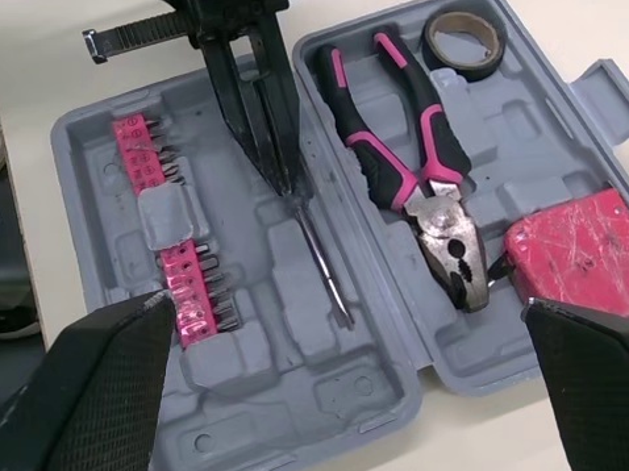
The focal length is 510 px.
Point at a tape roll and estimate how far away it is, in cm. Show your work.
Position in the image: (449, 21)
Endpoints: (423, 32), (501, 57)
Apparent size = √((501 − 423)² + (57 − 32)²) = 82 px
Actual size ≈ 4.2 cm
Depth = focal length × actual size ÷ apparent size = 510 × 4.2 ÷ 82 = 26.1 cm
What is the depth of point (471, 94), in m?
0.26
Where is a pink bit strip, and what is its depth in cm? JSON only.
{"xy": [179, 261], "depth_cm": 22.4}
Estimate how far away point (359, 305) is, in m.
0.22
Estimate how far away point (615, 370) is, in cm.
7.3
